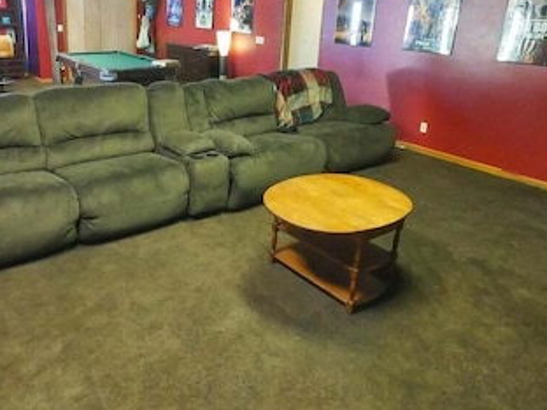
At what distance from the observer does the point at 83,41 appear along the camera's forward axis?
8572 mm

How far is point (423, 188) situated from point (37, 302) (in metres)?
3.34

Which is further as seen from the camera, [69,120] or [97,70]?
[97,70]

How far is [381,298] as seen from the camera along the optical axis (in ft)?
9.20

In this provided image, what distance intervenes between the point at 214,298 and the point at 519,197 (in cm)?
309

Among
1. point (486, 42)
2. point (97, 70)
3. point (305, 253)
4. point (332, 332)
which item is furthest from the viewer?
point (97, 70)

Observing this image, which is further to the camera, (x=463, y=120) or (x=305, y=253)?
(x=463, y=120)

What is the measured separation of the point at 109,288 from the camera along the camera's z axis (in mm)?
2614

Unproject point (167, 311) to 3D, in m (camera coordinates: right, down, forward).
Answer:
(-0.57, 0.54, 2.49)

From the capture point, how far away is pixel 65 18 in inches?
322

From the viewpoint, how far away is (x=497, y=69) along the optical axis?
475 centimetres

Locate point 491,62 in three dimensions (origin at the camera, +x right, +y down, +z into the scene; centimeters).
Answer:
(208, -142, 476)

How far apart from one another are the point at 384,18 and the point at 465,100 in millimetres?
1354

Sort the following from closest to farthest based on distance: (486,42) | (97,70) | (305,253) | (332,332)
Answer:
(332,332) → (305,253) → (486,42) → (97,70)

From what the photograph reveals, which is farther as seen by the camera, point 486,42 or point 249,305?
point 486,42

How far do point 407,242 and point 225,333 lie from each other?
159cm

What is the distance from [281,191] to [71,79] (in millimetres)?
6382

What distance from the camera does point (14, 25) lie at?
8.36 meters

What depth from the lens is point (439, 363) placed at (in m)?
2.39

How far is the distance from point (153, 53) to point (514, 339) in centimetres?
831

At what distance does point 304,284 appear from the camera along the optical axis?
2.87 meters

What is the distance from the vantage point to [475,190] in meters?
4.53

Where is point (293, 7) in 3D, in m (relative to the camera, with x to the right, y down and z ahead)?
(0.28, -2.96, 6.79)
